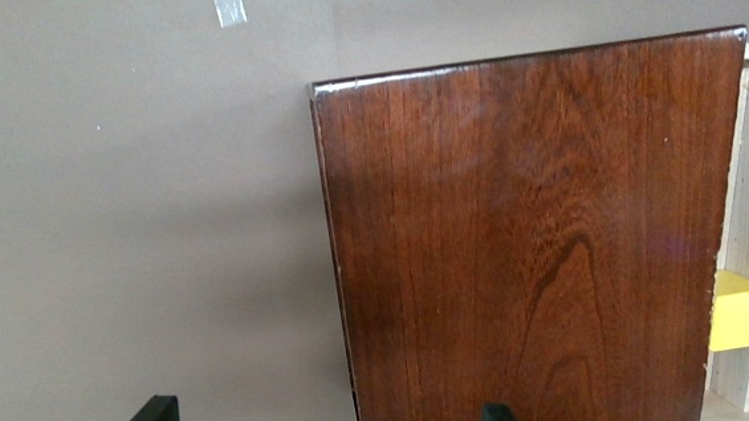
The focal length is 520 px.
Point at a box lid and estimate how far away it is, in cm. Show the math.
Position in the image: (530, 280)
Edges: (341, 312), (714, 260)
Span in the image = √((714 − 341)² + (312 − 260)²) = 377 px
Actual span ≈ 25.4 cm
Depth = focal length × actual span ÷ span in the image = 520 × 25.4 ÷ 377 = 35.0 cm
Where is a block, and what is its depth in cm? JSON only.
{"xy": [732, 310], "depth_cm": 40.1}
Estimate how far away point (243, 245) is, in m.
0.53
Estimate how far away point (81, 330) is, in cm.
54.4
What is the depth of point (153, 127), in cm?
48.6
